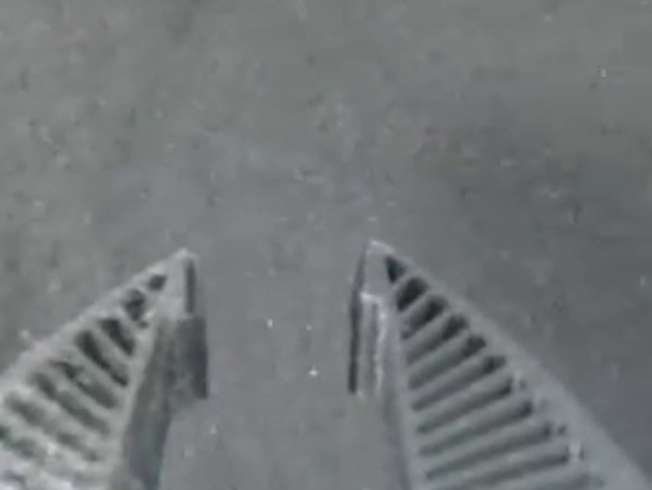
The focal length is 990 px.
pixel (174, 475) distance from viewpoint - 18.0 cm
pixel (580, 183) depth (from camera) - 18.1 cm
distance from camera to pixel (341, 190) - 18.5 cm
pixel (1, 433) camera depth - 9.9 cm
